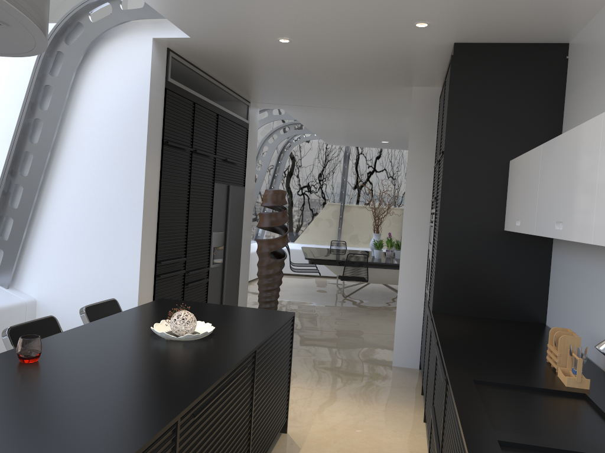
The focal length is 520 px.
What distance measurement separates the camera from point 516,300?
388 cm

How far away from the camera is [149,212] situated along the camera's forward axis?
446 centimetres

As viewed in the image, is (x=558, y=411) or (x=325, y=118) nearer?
(x=558, y=411)

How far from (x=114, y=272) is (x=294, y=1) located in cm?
262

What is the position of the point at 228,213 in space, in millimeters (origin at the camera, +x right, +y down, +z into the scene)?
(-883, -158, 6237)

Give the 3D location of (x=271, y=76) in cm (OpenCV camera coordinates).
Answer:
(-32, -153, 533)

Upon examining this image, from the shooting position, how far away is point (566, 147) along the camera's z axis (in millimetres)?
2479

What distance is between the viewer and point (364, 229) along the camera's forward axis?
40.8ft

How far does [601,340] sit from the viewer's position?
278 cm

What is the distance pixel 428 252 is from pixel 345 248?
6937 millimetres

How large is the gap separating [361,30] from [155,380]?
284 cm

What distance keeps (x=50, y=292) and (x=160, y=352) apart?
258 centimetres

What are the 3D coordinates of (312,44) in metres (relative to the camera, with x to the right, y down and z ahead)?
(0.08, -1.46, 4.20)

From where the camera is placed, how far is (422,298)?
5397mm

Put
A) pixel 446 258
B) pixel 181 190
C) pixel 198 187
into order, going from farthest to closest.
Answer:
1. pixel 198 187
2. pixel 181 190
3. pixel 446 258

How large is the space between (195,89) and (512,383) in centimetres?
499

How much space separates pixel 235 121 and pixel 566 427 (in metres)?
5.09

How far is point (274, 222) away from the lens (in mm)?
7567

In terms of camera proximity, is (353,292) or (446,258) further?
(353,292)

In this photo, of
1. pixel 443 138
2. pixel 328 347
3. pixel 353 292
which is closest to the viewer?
pixel 443 138

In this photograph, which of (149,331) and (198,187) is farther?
(198,187)

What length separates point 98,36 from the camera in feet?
14.2

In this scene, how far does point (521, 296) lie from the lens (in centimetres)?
387
